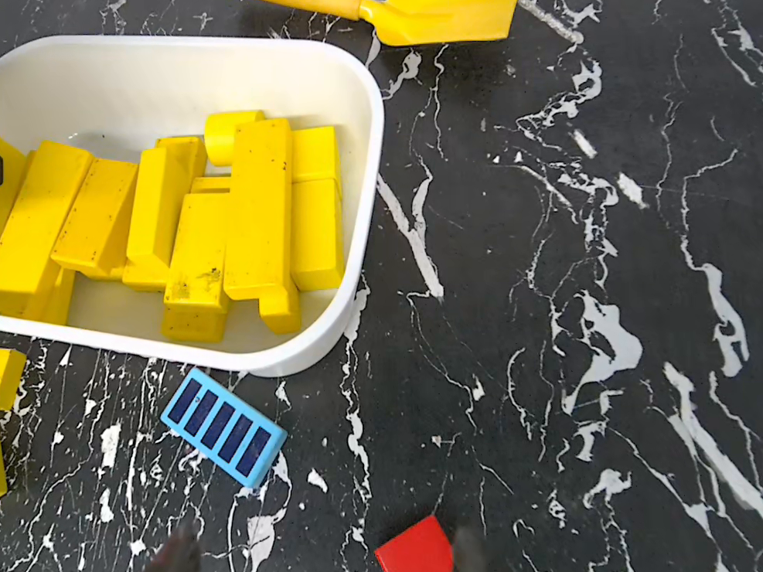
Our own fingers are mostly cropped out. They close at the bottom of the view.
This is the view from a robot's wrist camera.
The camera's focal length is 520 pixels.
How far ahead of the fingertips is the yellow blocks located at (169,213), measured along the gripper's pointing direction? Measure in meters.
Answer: Something like 0.196 m.
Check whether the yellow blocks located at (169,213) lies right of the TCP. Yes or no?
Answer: no
